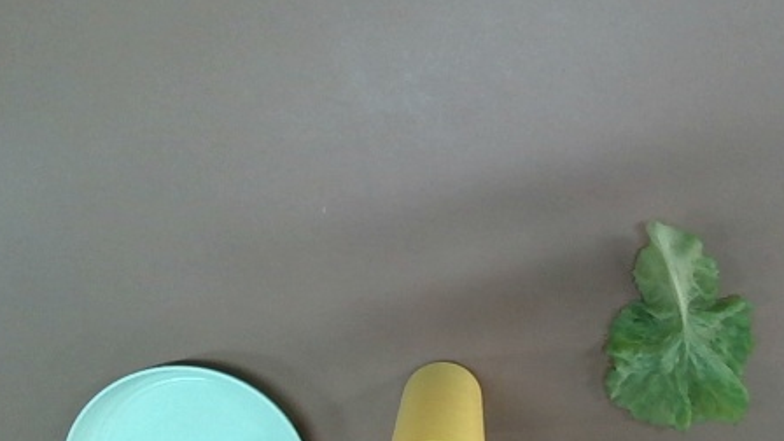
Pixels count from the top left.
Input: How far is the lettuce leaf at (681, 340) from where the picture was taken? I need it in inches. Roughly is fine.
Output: 20 in
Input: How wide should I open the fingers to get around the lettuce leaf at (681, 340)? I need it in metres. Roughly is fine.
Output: 0.11 m
